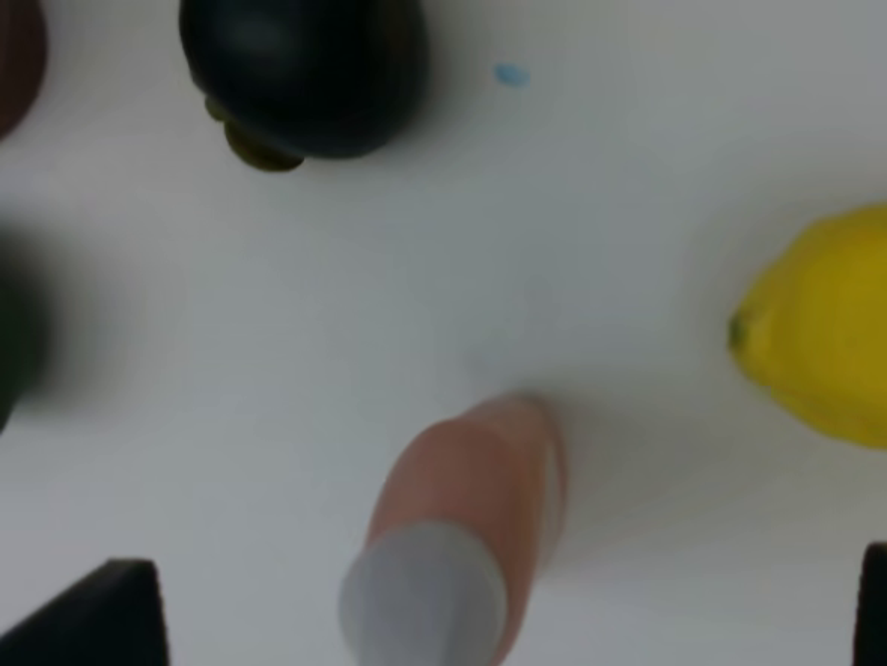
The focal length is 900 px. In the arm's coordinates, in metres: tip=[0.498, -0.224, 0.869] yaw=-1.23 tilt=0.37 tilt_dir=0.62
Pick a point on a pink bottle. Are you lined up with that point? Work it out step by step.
Pink bottle: pixel (451, 558)
Going straight down, the gripper lands at: (539, 502)
Gap right in the picture ~ -0.014 m
Gap up in the picture ~ -0.004 m
Picture right, in the arm's axes = (cos(yaw), sin(yaw)) = (cos(-1.23), sin(-1.23)) = (0.334, -0.942)
Picture up, in the arm's axes = (-sin(yaw), cos(yaw)) = (0.942, 0.334)
Move = gap right * picture right + gap up * picture up = -0.014 * (0.334, -0.942) + (-0.004) * (0.942, 0.334) = (-0.008, 0.012) m
Goal = tip + move = (0.498, -0.224) + (-0.008, 0.012) = (0.490, -0.212) m
Distance to move = sqrt((-0.008)**2 + 0.012**2) = 0.014 m
Lined up (within 0.02 m)? 0.014 < 0.02, so yes
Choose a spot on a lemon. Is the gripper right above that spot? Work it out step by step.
Lemon: pixel (868, 323)
Going straight down, the gripper lands at: (539, 502)
Gap right in the picture ~ 0.073 m
Gap up in the picture ~ 0.038 m
Picture right, in the arm's axes = (cos(yaw), sin(yaw)) = (cos(-1.23), sin(-1.23)) = (0.334, -0.942)
Picture up, in the arm's axes = (-sin(yaw), cos(yaw)) = (0.942, 0.334)
Move = gap right * picture right + gap up * picture up = 0.073 * (0.334, -0.942) + 0.038 * (0.942, 0.334) = (0.060, -0.056) m
Goal = tip + move = (0.498, -0.224) + (0.060, -0.056) = (0.558, -0.280) m
Distance to move = sqrt(0.060**2 + (-0.056)**2) = 0.082 m
Lined up (within 0.02 m)? 0.082 >= 0.02, so no
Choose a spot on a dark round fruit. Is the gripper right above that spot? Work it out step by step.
Dark round fruit: pixel (301, 77)
Going straight down, the gripper lands at: (539, 502)
Gap right in the picture ~ -0.056 m
Gap up in the picture ~ 0.094 m
Picture right, in the arm's axes = (cos(yaw), sin(yaw)) = (cos(-1.23), sin(-1.23)) = (0.334, -0.942)
Picture up, in the arm's axes = (-sin(yaw), cos(yaw)) = (0.942, 0.334)
Move = gap right * picture right + gap up * picture up = -0.056 * (0.334, -0.942) + 0.094 * (0.942, 0.334) = (0.070, 0.084) m
Goal = tip + move = (0.498, -0.224) + (0.070, 0.084) = (0.568, -0.140) m
Distance to move = sqrt(0.070**2 + 0.084**2) = 0.109 m
Lined up (within 0.02 m)? 0.109 >= 0.02, so no
